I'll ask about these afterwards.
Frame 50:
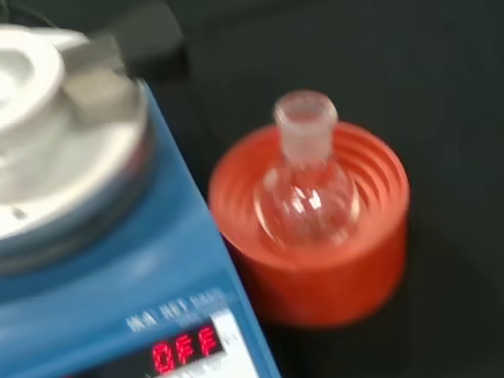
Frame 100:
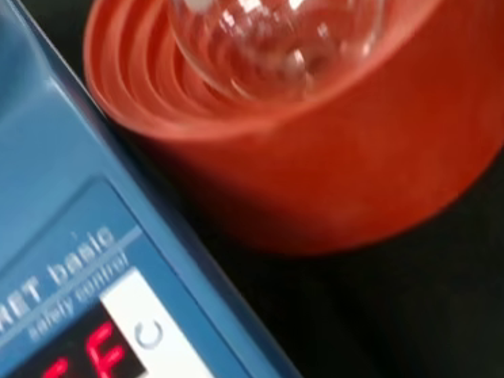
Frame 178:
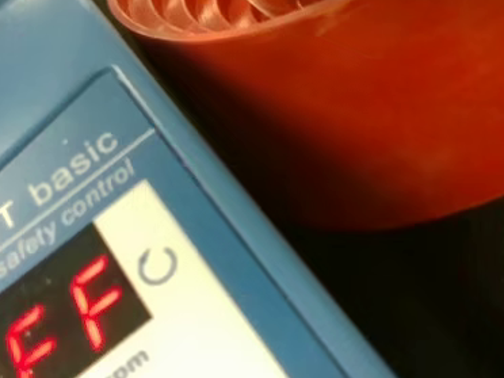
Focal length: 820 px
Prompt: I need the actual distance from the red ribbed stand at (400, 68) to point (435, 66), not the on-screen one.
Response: approx 0.2 in

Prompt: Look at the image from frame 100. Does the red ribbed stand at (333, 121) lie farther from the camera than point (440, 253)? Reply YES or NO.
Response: NO

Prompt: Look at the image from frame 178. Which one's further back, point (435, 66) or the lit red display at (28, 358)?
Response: Point (435, 66).

